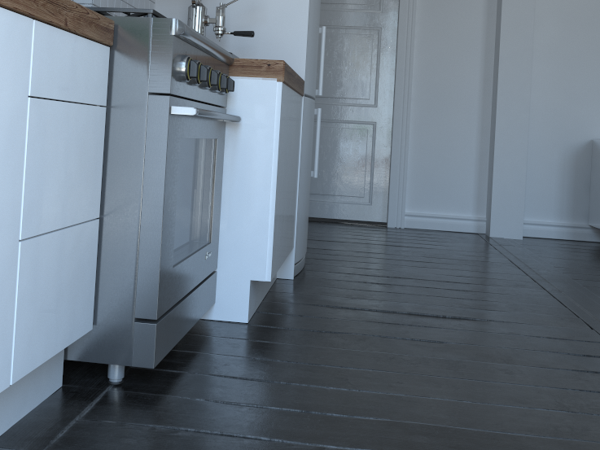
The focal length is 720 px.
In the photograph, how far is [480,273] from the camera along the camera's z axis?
3.69 metres

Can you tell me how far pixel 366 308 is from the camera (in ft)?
9.01

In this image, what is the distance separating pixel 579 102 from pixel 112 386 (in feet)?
14.4

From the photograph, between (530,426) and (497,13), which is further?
(497,13)

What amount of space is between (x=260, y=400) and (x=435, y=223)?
3772 millimetres

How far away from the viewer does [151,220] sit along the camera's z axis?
1.71 meters

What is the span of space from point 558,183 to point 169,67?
165 inches

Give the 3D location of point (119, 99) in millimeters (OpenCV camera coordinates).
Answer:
(-433, -298, 1680)

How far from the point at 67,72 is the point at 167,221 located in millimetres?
462

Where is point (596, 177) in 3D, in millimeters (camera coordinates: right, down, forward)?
(2070, -336, 5093)

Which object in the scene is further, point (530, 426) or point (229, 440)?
point (530, 426)

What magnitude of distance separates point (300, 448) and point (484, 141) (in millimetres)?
4122

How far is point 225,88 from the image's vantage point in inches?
84.1

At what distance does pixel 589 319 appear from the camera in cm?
282

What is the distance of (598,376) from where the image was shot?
2136 mm

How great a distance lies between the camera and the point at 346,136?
5.40 metres

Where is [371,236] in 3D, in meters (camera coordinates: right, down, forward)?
(0.47, 0.07, 4.80)

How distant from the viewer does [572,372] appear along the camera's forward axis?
2.16m

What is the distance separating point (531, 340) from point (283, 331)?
2.69 ft

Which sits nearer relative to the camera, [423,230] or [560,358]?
[560,358]

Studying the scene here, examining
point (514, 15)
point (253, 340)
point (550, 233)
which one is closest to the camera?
point (253, 340)

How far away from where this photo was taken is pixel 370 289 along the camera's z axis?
3.11 m

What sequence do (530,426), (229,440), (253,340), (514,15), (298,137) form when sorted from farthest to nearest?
1. (514,15)
2. (298,137)
3. (253,340)
4. (530,426)
5. (229,440)
